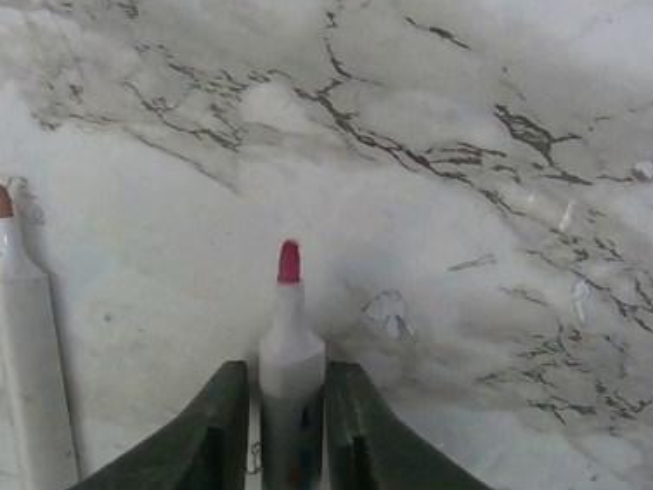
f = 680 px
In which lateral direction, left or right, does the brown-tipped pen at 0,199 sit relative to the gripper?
Left.
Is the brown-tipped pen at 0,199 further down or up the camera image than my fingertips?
In the camera image, the brown-tipped pen at 0,199 appears further up.
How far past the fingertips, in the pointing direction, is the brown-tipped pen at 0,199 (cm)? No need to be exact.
About 3cm along the axis.
